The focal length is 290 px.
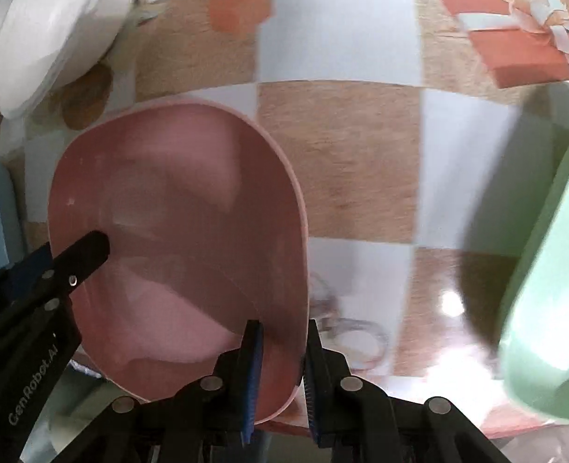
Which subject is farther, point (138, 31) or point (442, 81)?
point (138, 31)

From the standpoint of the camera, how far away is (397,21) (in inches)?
4.03

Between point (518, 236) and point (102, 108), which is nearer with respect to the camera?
point (518, 236)

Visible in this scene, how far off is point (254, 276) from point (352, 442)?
0.090 m

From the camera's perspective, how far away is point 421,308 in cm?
12.8

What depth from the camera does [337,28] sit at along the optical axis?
11.1cm

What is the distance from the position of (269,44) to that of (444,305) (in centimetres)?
15.6

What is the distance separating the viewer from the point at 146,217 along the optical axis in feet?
0.474

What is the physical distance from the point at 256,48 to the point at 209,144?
5.6 cm

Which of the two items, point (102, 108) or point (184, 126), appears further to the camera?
point (102, 108)

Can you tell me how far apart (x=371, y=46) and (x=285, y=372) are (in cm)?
15.5

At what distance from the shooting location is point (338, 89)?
11.8 centimetres

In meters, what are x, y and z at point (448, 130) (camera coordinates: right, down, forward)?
(0.075, -0.047, 0.109)

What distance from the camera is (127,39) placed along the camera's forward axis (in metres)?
0.136

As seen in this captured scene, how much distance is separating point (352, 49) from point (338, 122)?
0.125ft

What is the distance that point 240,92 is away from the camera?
12.9 cm

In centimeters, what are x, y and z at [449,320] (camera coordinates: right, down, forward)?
(8.6, 4.5, 12.6)

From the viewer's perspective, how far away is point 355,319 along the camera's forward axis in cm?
13.9

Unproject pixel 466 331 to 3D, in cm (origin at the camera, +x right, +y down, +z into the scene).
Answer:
(9.9, 5.2, 12.5)

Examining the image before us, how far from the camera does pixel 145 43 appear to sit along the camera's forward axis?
0.439 feet

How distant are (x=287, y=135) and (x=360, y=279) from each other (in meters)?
0.076
